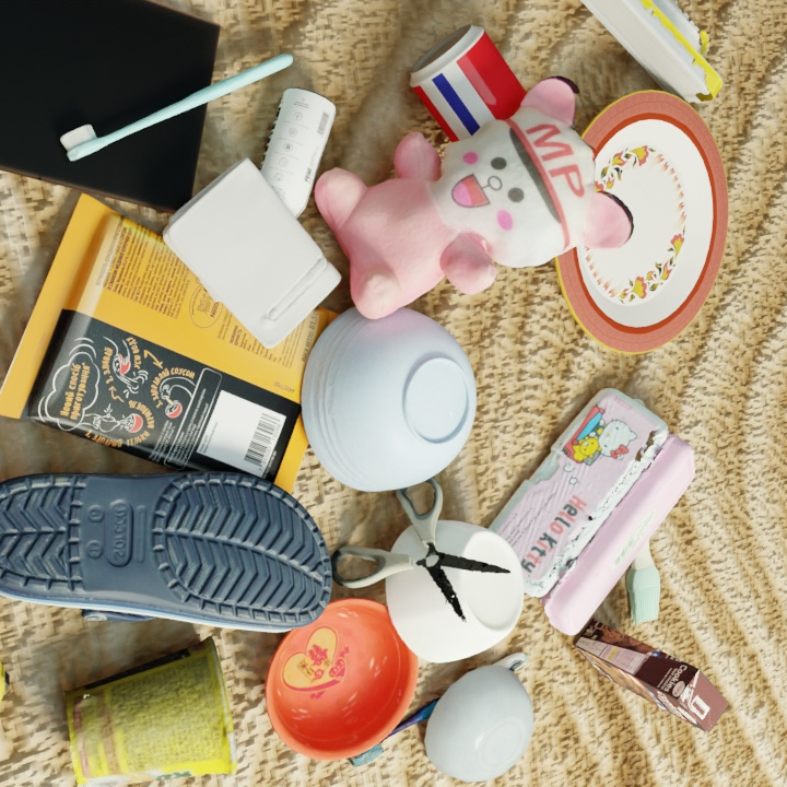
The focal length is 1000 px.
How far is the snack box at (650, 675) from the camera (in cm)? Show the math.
Opposite edges: (576, 635), (724, 712)
Real span ≈ 14.8 cm
Apparent span = sqrt((724 - 576)^2 + (712 - 635)^2) = 167 px
Distance from the camera = focal length * real span / apparent span = 1000 * 14.8 / 167 = 88.6 cm
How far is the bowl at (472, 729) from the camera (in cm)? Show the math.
Opposite edges: (480, 666), (480, 782)
Real span ≈ 10.0 cm
Apparent span = 782 - 666 = 116 px
Distance from the camera = focal length * real span / apparent span = 1000 * 10.0 / 116 = 86.2 cm
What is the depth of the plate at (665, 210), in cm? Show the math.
Opposite edges: (672, 94), (617, 352)
Real span ≈ 23.5 cm
Apparent span = sqrt((672 - 617)^2 + (352 - 94)^2) = 264 px
Distance from the camera = focal length * real span / apparent span = 1000 * 23.5 / 264 = 89.0 cm
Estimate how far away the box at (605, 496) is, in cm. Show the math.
Opposite edges: (664, 421), (524, 589)
Real span ≈ 19.7 cm
Apparent span = sqrt((664 - 524)^2 + (589 - 421)^2) = 219 px
Distance from the camera = focal length * real span / apparent span = 1000 * 19.7 / 219 = 90.0 cm
